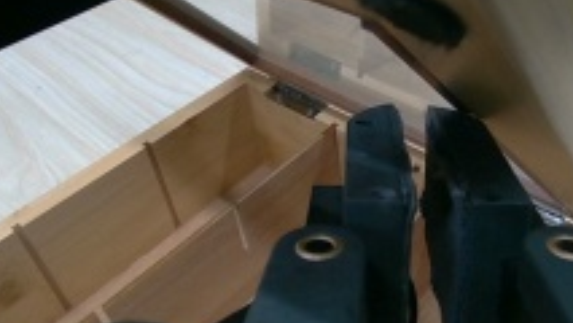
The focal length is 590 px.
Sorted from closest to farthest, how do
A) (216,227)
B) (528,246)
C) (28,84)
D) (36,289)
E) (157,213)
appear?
(528,246) < (216,227) < (36,289) < (157,213) < (28,84)

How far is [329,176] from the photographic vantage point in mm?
316

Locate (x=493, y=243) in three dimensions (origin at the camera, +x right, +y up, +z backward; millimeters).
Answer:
(27, -11, -75)

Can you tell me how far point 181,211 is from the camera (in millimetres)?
355

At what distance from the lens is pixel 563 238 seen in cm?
7.0

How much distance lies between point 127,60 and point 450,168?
47.5 cm

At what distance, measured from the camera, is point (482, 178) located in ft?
0.26

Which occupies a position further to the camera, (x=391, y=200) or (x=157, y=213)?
(x=157, y=213)

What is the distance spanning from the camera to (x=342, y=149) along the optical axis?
30.6cm

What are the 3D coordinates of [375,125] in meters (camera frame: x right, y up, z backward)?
(0.017, 0.007, -0.110)

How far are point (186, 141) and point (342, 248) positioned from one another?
266 mm

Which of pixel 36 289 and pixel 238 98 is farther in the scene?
pixel 238 98

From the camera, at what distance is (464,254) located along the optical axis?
0.249 feet

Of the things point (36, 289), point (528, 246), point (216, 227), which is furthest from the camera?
point (36, 289)

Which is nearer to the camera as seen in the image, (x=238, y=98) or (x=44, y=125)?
(x=238, y=98)

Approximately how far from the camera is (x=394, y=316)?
0.08 m

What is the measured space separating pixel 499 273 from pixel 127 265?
11.50 inches

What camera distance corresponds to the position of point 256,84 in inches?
13.43

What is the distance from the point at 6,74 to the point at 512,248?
1.761ft

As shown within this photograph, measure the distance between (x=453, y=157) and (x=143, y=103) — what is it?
41.1 cm

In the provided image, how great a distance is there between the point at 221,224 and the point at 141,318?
0.165ft

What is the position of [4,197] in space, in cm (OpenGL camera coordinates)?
(-18.4, -2.3, -41.3)

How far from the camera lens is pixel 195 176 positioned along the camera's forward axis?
1.142ft
